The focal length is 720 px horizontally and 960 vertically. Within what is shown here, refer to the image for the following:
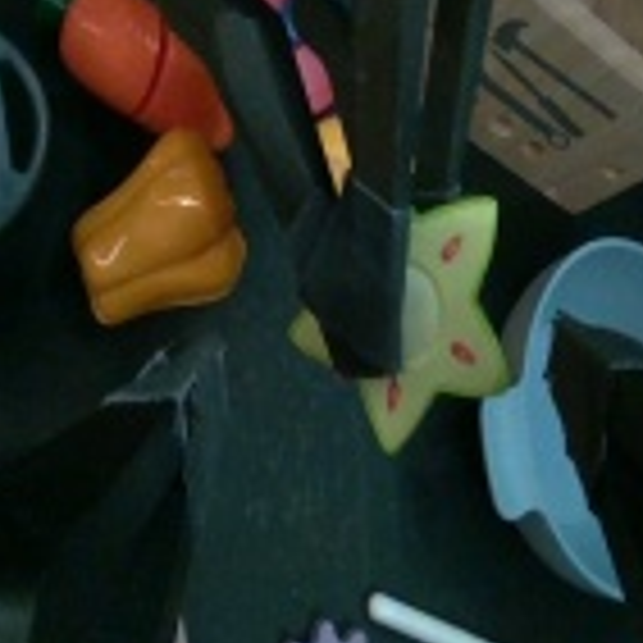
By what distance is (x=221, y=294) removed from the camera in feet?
0.923

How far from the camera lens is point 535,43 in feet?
1.009

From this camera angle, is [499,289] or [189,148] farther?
[499,289]

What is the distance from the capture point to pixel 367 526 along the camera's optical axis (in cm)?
32.5

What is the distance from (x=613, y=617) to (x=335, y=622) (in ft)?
0.521

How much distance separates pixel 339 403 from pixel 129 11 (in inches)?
6.03

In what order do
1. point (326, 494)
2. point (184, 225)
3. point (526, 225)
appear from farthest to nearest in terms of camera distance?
point (526, 225)
point (326, 494)
point (184, 225)

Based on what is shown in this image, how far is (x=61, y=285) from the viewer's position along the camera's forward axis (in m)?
0.288

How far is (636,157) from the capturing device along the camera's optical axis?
1.129ft

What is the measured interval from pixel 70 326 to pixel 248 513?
0.092 m

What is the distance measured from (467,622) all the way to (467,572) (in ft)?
0.056

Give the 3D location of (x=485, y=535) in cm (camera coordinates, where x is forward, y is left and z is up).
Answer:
(34.9, -8.0, -7.8)

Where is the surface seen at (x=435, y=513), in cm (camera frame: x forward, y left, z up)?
(34.0, -5.4, -6.8)

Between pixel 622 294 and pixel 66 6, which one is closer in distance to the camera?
pixel 66 6

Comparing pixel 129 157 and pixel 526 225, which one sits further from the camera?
pixel 526 225

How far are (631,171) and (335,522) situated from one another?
0.198m

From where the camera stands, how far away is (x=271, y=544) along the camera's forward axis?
307mm

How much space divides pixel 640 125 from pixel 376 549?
0.627 feet

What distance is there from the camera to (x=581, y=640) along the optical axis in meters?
0.362

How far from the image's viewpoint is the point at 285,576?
30.7 centimetres

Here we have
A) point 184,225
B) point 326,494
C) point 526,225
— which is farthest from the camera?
point 526,225

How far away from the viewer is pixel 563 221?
0.399 m

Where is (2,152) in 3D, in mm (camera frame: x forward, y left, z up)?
(231, 102, 40)
